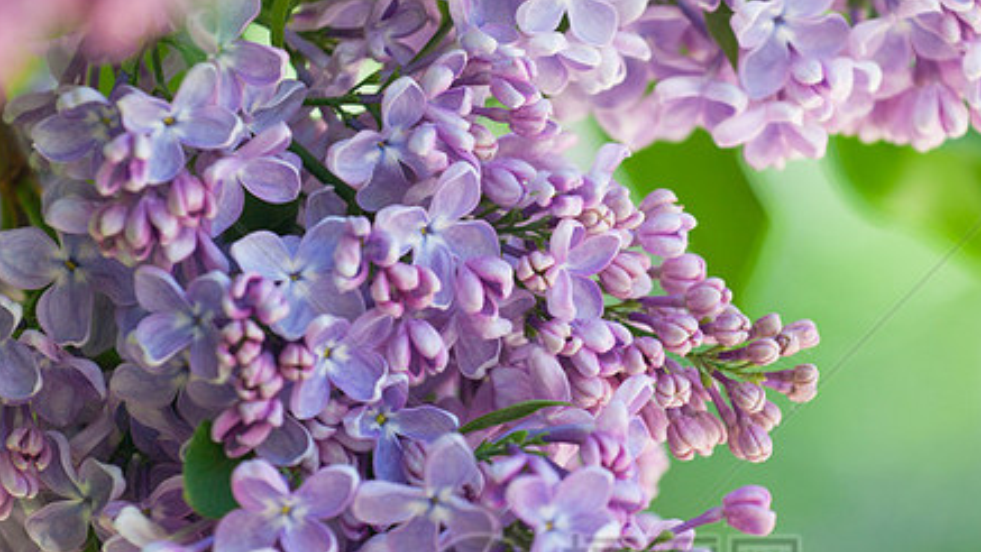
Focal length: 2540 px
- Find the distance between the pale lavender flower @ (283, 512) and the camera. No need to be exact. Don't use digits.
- Twenty-nine centimetres
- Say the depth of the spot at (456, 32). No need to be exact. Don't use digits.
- Thirty-one centimetres
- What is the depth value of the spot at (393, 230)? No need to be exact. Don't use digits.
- Twenty-nine centimetres
